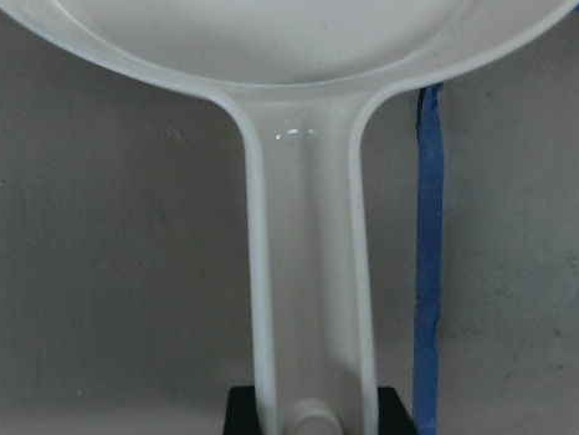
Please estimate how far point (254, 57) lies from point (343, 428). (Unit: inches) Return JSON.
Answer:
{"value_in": 5.0}
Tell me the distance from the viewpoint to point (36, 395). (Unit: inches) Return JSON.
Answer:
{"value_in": 8.6}
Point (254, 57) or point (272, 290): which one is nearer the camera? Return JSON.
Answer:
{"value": "point (272, 290)"}
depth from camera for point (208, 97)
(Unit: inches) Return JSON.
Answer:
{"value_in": 6.2}
